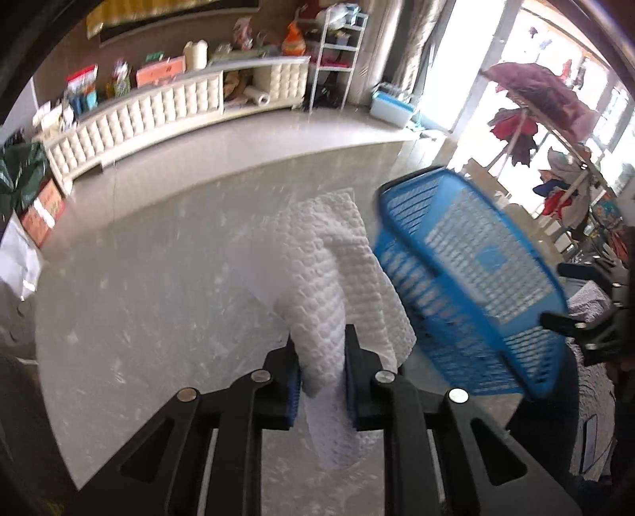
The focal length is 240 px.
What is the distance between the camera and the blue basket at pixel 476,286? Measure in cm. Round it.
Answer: Estimated at 31 cm.
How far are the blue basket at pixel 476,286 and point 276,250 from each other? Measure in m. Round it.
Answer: approx 0.32 m
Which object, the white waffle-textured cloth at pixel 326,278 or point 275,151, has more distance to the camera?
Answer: Point 275,151 is the more distant one.
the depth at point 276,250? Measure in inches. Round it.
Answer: Maybe 4 in.
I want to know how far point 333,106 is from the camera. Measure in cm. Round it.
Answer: It's 159 cm away.
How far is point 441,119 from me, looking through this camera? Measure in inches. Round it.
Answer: 63 in or so.
